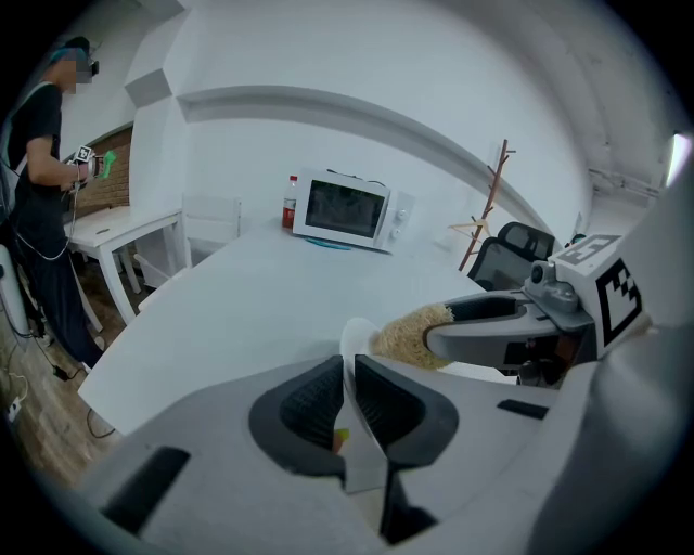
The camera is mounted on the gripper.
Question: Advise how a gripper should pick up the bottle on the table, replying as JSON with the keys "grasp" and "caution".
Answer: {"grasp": "Close the jaws around the sides of the bottle's body, keeping it upright", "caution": "Use moderate force so it is not crushed, and avoid knocking the microwave next to it"}

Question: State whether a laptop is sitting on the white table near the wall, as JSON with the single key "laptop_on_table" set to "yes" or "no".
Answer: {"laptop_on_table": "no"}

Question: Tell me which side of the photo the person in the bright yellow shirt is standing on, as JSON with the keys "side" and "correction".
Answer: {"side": "left", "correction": "The person's shirt is black, not bright yellow"}

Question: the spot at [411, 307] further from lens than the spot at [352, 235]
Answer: No.

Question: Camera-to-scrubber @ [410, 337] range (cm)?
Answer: 13.3 cm.

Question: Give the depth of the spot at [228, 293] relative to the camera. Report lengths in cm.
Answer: 24.9 cm.

